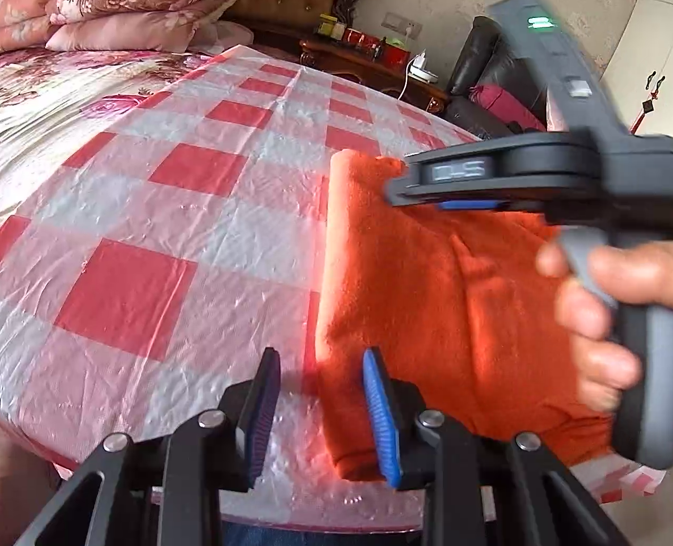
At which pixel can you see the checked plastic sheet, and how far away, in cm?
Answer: <220, 227>, 17 cm
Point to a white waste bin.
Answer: I don't see any white waste bin in this image.
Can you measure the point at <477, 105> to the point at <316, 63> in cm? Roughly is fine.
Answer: They're about 60 cm apart.
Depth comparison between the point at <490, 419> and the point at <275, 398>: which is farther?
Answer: The point at <490, 419>, I'd say.
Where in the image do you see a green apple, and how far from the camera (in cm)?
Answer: No green apple in view, so I can't say.
